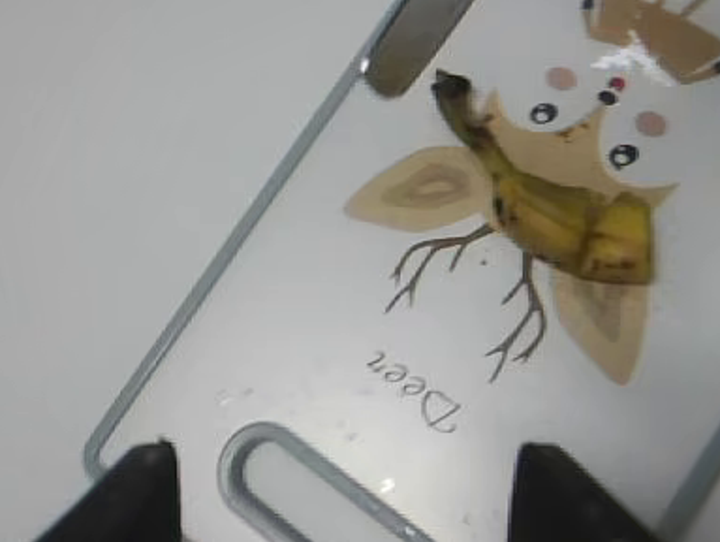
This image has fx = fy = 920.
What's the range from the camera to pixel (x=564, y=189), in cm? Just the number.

38.0

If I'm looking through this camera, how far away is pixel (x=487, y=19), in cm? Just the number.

42.4

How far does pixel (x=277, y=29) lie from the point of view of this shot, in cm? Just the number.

45.5

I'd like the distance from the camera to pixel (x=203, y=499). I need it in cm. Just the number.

40.2

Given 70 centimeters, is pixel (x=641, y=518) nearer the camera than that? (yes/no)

Yes

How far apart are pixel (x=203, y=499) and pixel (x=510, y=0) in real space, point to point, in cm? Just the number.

26.2

